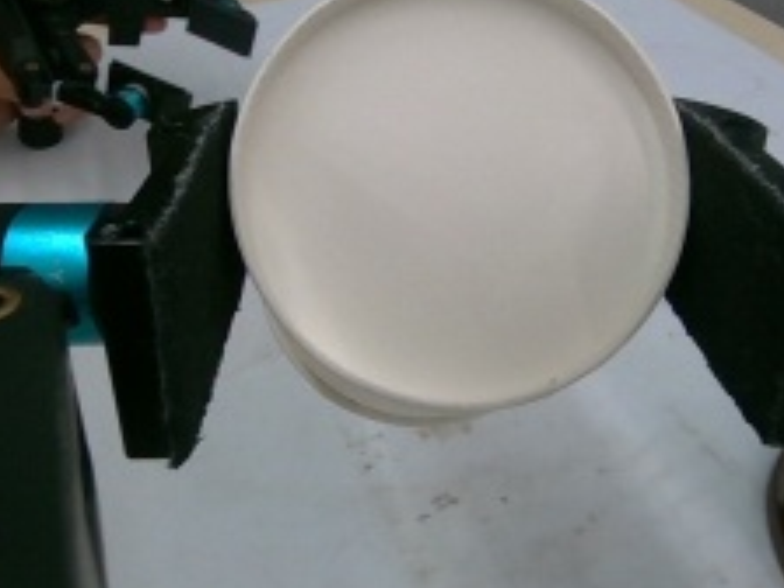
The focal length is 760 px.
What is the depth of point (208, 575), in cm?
25.0
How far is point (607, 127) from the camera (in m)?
0.100
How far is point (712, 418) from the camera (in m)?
0.291
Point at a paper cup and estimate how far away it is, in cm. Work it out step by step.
Pixel: (456, 169)
Edge pixels: (247, 255), (672, 114)
Size in pixels = √((672 - 247)² + (255 - 114)²) = 448 px
Actual size ≈ 5.7 cm
Depth = focal length × actual size / size in pixels = 760 × 5.7 / 448 = 9.7 cm
